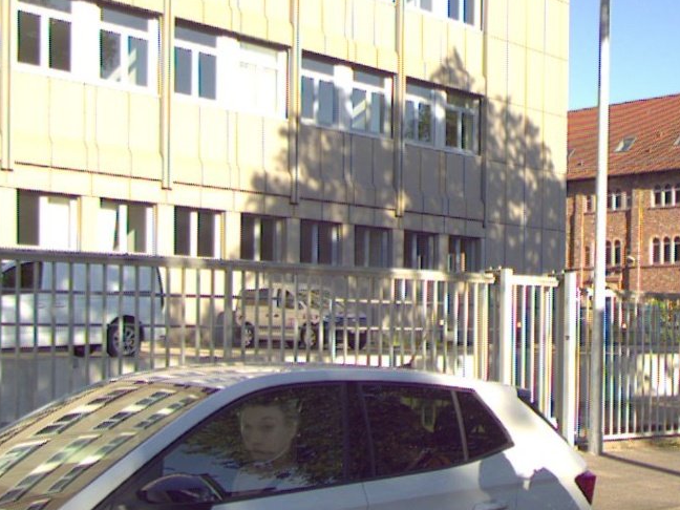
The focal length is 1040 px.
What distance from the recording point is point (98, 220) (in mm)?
29463

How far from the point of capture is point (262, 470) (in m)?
4.39

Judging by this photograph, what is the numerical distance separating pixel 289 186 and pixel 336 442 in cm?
2952

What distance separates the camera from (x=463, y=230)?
128 ft

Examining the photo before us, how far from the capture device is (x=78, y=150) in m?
29.0

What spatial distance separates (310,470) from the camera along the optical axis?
14.2ft

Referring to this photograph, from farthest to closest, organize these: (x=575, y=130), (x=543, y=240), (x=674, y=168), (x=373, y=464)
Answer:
(x=575, y=130) > (x=674, y=168) > (x=543, y=240) > (x=373, y=464)

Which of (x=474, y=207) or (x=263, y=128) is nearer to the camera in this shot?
(x=263, y=128)

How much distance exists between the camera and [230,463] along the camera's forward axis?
481 centimetres

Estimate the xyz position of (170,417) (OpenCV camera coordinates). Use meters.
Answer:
(-0.62, 0.58, 3.84)

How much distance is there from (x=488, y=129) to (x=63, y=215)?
57.1ft

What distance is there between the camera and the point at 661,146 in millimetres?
67116

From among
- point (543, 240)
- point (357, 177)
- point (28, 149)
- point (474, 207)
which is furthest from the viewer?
point (543, 240)

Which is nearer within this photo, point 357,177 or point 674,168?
point 357,177

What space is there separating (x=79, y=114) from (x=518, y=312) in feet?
65.2

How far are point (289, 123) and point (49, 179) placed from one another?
8.38 metres

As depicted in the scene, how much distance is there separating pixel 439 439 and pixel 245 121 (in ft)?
93.6

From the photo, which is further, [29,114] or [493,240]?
[493,240]

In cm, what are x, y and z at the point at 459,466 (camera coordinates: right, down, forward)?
(52, 88, 445)

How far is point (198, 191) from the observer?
31504 millimetres

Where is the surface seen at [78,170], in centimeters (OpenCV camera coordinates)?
(-700, -213, 2901)

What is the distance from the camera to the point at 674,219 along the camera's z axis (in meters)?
65.3

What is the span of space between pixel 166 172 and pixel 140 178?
83 centimetres
